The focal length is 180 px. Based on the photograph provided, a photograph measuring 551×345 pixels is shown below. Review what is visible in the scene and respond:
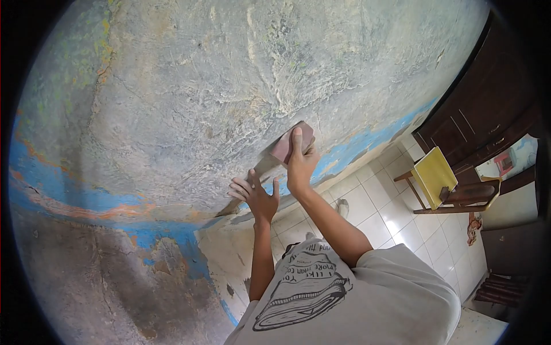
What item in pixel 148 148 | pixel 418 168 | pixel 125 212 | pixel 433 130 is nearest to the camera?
pixel 148 148

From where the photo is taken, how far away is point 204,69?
6.15 inches

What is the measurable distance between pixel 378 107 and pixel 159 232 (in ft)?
2.773

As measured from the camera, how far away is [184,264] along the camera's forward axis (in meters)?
0.496

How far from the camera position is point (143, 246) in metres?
0.373

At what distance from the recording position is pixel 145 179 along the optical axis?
248 millimetres

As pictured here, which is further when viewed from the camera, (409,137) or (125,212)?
(409,137)

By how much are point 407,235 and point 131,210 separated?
196.4cm

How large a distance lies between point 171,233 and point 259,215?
1.133 feet

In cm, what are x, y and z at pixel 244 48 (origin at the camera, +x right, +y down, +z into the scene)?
(-3.9, -14.6, 15.6)

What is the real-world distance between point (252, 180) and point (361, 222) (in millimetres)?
1340

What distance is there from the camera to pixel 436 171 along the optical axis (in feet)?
3.370

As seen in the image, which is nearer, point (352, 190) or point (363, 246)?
point (363, 246)

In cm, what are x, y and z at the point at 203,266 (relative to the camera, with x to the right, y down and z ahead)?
(-29.9, 34.5, 59.1)

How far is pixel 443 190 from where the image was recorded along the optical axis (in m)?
0.997

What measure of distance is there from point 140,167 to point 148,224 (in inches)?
11.16

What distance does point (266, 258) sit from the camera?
18.35 inches

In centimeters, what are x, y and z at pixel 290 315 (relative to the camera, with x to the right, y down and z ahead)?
(1.9, 22.6, 22.8)

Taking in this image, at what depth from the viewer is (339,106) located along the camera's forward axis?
381 mm

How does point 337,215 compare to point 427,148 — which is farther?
point 427,148

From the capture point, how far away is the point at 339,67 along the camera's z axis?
25.5cm

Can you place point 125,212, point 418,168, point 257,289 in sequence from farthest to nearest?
point 418,168 > point 257,289 > point 125,212

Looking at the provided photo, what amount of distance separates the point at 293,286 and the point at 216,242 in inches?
22.98
